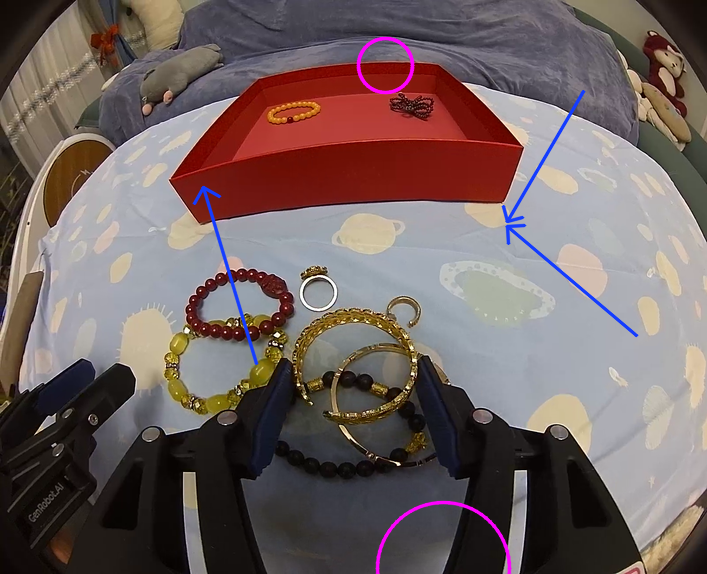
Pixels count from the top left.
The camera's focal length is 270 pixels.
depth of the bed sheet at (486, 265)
Roughly 5.9 inches.

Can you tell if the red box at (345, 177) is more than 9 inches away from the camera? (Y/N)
N.

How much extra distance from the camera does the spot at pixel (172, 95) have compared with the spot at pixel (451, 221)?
Roughly 19.1 inches.

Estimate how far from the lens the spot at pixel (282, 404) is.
Roughly 3.9 inches.

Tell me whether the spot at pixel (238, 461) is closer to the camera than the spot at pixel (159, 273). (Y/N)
Y.

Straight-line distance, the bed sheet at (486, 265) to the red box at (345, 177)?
Roughly 4.0 inches.

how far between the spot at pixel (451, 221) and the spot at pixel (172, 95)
Roughly 45.4 inches.

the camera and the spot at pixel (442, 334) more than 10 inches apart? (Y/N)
N.

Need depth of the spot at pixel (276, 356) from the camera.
Roughly 5.2 inches.

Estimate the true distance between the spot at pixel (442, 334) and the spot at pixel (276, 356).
Roughly 3.3 inches.

